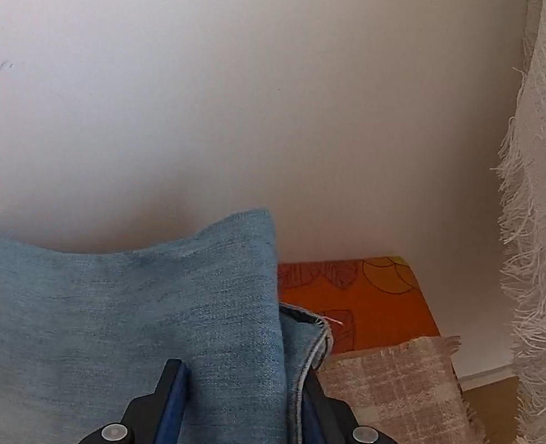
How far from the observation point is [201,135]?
0.193 meters

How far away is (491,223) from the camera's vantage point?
281 mm

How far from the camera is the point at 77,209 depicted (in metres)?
0.201

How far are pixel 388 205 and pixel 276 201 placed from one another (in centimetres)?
8.8

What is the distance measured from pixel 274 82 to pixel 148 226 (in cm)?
12.4

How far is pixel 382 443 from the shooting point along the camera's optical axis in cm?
6.8

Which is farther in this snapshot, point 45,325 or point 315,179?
point 315,179

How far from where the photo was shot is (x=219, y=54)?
0.550ft

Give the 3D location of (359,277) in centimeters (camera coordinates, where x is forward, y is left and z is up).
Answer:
(26.6, -7.0, -4.3)

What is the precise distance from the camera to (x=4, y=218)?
0.188 meters

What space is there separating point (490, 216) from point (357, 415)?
0.735 ft

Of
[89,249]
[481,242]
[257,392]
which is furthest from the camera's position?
[481,242]

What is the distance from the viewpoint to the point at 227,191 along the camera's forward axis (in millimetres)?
219

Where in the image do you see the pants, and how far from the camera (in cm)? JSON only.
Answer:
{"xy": [119, 338], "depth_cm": 15.0}

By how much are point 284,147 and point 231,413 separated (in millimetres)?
154

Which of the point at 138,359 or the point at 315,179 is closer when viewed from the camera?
the point at 138,359

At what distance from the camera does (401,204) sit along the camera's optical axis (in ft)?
0.827

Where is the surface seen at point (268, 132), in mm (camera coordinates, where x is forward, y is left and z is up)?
(200, 2, 54)
